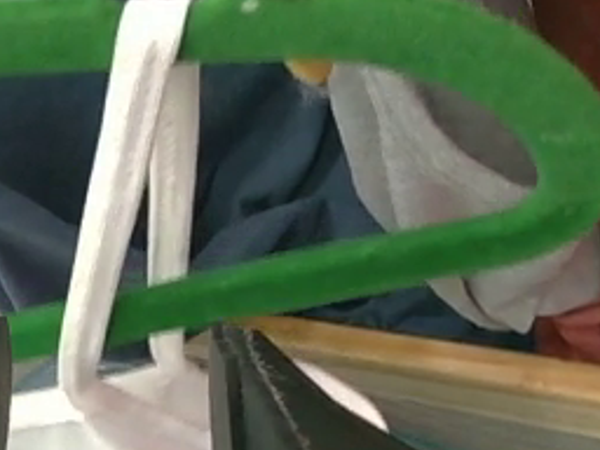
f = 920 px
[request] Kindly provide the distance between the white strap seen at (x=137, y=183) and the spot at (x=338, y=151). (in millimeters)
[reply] 386 mm
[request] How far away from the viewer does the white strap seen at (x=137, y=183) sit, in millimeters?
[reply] 141 mm
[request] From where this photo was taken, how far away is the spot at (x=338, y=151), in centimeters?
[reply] 52.3 cm
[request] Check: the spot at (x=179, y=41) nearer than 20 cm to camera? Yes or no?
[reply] yes
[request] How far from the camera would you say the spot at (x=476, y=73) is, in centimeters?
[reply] 13.9 cm
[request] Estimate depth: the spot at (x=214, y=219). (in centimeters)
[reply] 50.1 cm
